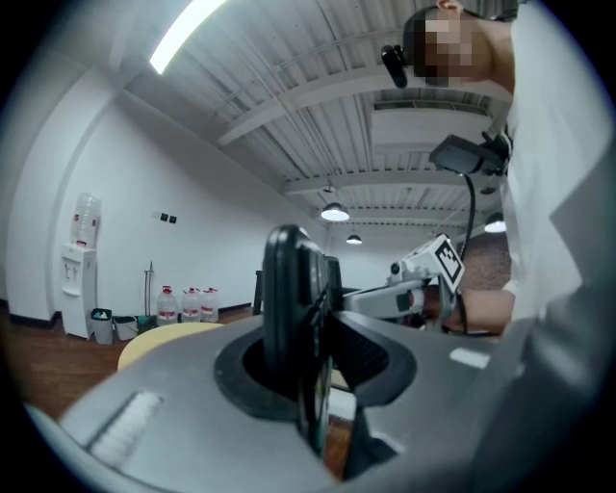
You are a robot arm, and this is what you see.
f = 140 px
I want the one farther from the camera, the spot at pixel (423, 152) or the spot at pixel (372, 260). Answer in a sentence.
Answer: I think the spot at pixel (372, 260).
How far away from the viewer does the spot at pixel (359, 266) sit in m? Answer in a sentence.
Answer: That's 6.27 m.
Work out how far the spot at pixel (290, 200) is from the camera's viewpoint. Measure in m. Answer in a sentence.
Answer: I'd say 3.94 m.
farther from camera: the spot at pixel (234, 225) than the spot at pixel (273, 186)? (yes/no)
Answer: no
